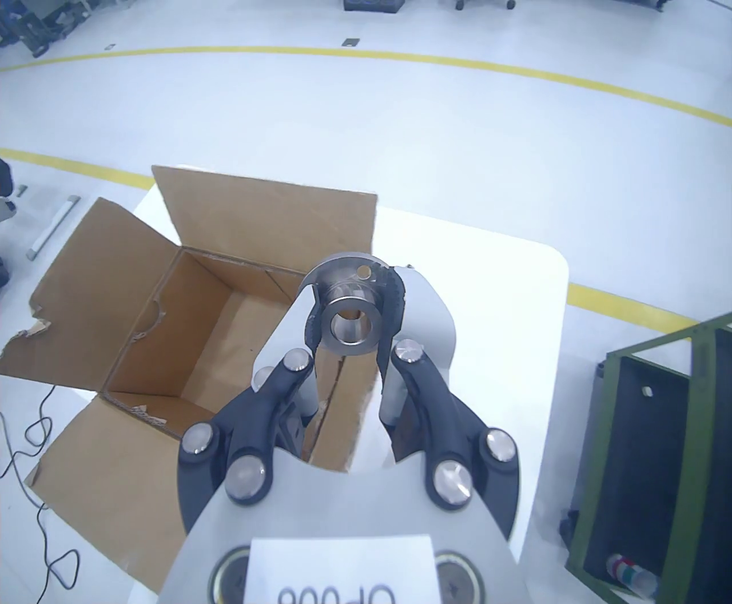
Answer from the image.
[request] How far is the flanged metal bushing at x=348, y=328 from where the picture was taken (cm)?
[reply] about 12 cm
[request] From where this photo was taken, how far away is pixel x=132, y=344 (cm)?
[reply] about 37 cm
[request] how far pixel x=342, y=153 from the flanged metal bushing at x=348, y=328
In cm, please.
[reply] about 160 cm
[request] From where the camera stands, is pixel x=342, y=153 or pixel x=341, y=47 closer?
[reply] pixel x=342, y=153
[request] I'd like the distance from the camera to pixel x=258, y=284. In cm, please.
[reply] about 46 cm
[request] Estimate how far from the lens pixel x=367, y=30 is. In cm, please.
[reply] about 201 cm
